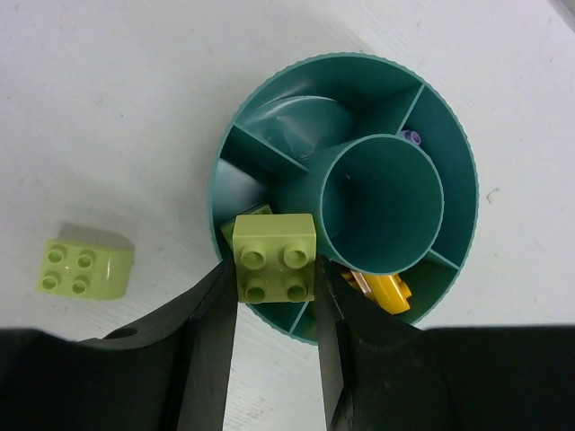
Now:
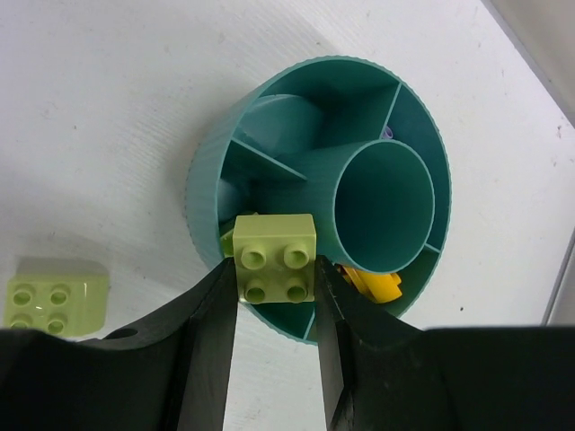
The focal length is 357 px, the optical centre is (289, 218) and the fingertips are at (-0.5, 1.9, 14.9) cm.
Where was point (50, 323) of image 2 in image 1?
[75, 283]
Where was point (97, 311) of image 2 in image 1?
[118, 281]
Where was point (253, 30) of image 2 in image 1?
[295, 36]
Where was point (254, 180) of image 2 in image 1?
[272, 175]
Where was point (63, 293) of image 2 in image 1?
[88, 259]
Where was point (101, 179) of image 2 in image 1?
[139, 163]
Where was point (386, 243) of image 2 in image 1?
[391, 247]
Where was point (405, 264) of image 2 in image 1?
[406, 267]
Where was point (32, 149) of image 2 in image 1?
[85, 131]
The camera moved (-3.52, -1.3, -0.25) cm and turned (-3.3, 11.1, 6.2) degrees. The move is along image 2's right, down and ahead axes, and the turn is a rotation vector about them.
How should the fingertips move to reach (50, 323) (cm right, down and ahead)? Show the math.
In image 1: (75, 283)
Lens distortion: small
Corrected for the turn = (75, 283) rotated by (3.3, -11.1, -6.2) degrees = (-20, 300)
Shift in x = -20 - 50 = -70 px
Pixels from centre = -20 - 289 = -309 px
Depth = (focal length * move right - pixels from centre * move ahead) / shift = (357 * (-3.52) - (-309) * (-0.25)) / (-70) = (-1256.64 - 77.25) / (-70) = -1333.89 / (-70) = 19.1 cm
Right of the camera ≈ -13.0 cm
Down from the camera ≈ 5.7 cm
From the fingertips = (right, down, depth) - fingertips = (-13.0, 5.7, 19.1) - (-0.5, 1.9, 14.9) = (-12.5, 3.8, 4.2) cm
Between the fingers? no
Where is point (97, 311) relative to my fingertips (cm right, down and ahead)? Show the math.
In image 1: (118, 281)
Lens distortion: small
Corrected for the turn = (118, 281) rotated by (3.3, -11.1, -6.2) degrees = (34, 290)
Shift in x = 34 - 97 = -63 px
Pixels from centre = 34 - 289 = -255 px
Depth = (focal length * move right - pixels from centre * move ahead) / shift = (357 * (-3.52) - (-255) * (-0.25)) / (-63) = (-1256.64 - 63.75) / (-63) = -1320.39 / (-63) = 21.0 cm
Right of the camera = (x - centre x) * depth / focal length = (97 - 289) * 21.0 / 357 = -11.3 cm
Down from the camera = (y - centre y) * depth / focal length = (311 - 218) * 21.0 / 357 = 5.5 cm
From the fingertips = (right, down, depth) - fingertips = (-11.3, 5.5, 21.0) - (-0.5, 1.9, 14.9) = (-10.8, 3.6, 6.1) cm
Between the fingers? no
